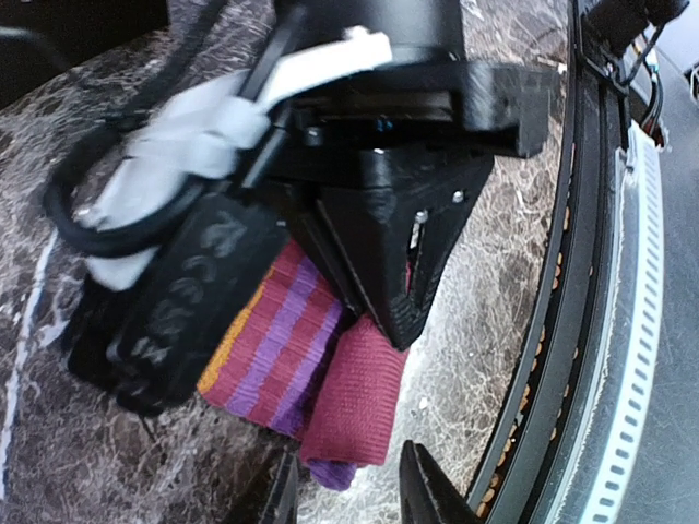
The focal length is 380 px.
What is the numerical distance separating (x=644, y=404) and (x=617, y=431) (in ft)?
0.12

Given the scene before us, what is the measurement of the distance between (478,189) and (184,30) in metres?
0.20

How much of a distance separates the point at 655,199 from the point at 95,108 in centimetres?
42.2

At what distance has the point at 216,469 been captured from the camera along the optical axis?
0.431 ft

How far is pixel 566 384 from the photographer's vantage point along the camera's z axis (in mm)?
177

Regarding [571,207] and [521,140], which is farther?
[571,207]

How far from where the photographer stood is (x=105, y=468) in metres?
0.12

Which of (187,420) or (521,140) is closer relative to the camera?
(521,140)

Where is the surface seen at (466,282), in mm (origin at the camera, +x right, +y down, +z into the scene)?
(63, 9, 181)

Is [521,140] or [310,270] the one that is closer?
[521,140]

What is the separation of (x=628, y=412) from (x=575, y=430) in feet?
0.17

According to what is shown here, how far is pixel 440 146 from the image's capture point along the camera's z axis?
0.09 m

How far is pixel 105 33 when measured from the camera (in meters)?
0.16

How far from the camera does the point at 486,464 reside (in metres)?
0.15

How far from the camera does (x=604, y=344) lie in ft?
0.61

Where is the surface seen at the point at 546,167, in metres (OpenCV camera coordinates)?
(0.139, -0.065, 0.221)

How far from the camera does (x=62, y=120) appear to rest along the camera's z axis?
0.517ft
